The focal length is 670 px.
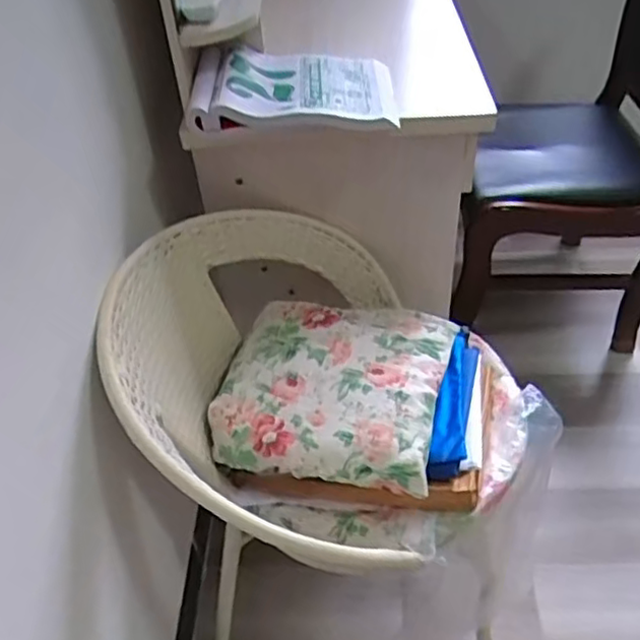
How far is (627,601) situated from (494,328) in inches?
25.71

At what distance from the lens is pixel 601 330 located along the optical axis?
1530 mm

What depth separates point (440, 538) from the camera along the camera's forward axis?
2.591ft

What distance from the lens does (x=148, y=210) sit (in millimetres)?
1011

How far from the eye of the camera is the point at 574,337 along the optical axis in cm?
155.4

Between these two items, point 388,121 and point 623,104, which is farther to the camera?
point 623,104

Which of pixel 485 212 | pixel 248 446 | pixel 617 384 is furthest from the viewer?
pixel 617 384

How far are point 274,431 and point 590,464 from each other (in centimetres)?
79.9

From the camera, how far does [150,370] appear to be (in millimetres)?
797

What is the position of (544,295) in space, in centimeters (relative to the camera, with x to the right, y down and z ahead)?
(49.9, -5.5, 148.4)

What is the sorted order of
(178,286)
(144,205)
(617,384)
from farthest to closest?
1. (617,384)
2. (144,205)
3. (178,286)

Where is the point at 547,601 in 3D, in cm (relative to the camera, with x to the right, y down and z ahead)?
(38.5, 47.8, 113.1)

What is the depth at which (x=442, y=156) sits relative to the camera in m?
0.945

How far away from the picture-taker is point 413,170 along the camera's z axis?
94.3cm

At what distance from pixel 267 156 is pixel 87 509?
506mm

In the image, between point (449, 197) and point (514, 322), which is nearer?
point (449, 197)

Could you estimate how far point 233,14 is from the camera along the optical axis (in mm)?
1018

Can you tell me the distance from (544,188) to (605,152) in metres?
0.206

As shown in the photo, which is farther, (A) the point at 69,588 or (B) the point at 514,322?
(B) the point at 514,322

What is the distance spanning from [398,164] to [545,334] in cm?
80.2

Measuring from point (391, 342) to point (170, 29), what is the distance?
49.2 cm

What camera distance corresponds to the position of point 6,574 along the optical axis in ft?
2.760

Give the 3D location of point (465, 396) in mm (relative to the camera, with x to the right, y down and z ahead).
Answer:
(194, 102, 887)
